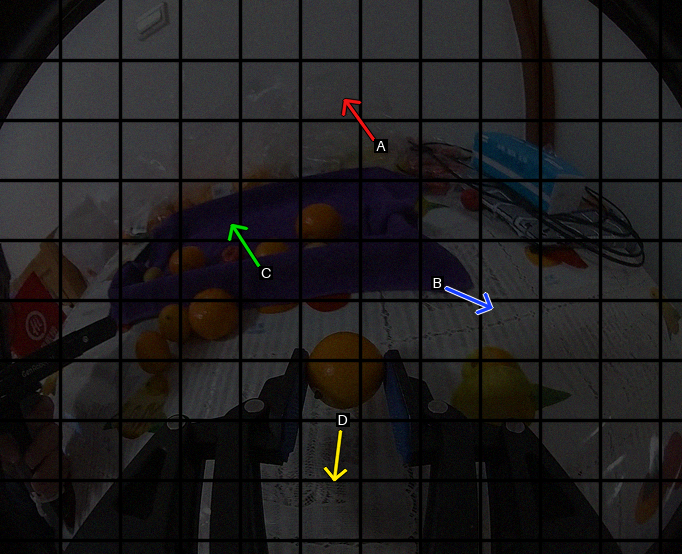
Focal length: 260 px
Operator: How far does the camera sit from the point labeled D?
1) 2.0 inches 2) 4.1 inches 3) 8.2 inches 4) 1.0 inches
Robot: 2
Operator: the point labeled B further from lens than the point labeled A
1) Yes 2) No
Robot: 2
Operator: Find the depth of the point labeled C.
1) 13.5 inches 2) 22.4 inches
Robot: 1
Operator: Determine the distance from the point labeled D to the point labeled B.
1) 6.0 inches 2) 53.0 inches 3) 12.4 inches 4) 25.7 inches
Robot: 1
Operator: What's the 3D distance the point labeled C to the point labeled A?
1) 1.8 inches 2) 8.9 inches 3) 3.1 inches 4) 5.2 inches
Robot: 2
